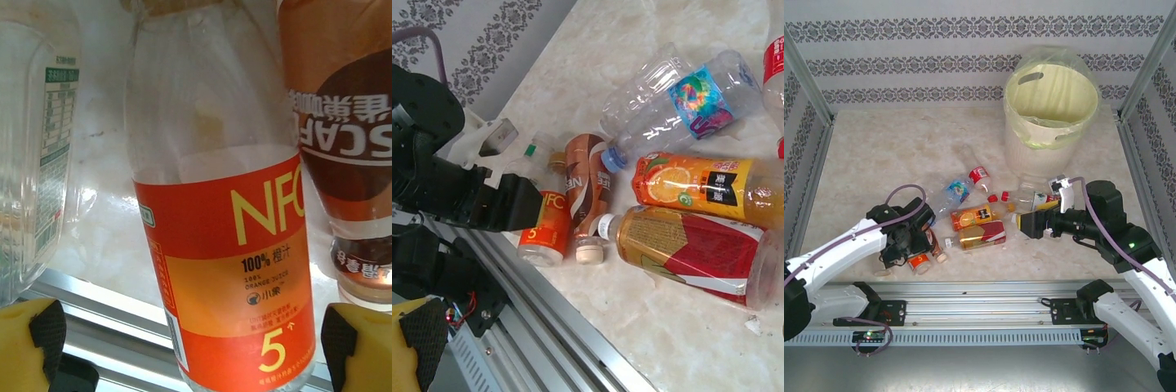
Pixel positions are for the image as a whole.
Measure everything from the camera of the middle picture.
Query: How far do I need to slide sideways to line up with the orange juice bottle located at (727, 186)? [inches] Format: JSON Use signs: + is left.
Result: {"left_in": -4.0}
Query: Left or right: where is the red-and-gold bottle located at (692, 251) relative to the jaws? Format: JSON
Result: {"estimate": "right"}
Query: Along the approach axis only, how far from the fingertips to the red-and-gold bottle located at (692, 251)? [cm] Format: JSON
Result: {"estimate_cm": 16.8}
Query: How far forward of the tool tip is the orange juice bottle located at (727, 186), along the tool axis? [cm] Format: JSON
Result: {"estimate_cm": 20.4}
